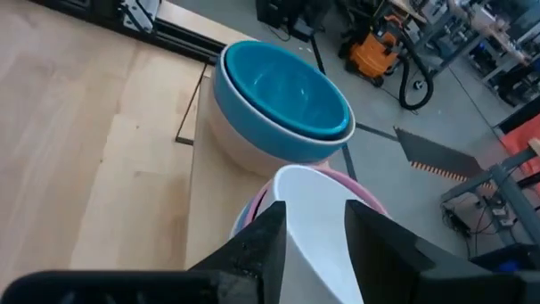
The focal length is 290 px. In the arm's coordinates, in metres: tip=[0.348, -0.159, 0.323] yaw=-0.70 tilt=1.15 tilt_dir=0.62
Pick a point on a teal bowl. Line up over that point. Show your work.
Teal bowl: pixel (288, 89)
Going straight down, the gripper lands: below the image
Gap right in the image ≈ 0.048 m
Gap up in the image ≈ 0.251 m
Image right, in the arm's axes = (cos(yaw), sin(yaw)) = (cos(-0.70), sin(-0.70)) = (0.765, -0.644)
Image up, in the arm's axes = (-sin(yaw), cos(yaw)) = (0.644, 0.765)
Move = gap right × image right + gap up × image up = 0.048 × (0.765, -0.644) + 0.251 × (0.644, 0.765) = (0.198, 0.161) m
New position = tip + move = (0.348, -0.159) + (0.198, 0.161) = (0.546, 0.002) m
Length of the move = √(0.198² + 0.161²) = 0.255 m
Already lined up (within 0.02 m)? 0.255 ≥ 0.02, so no
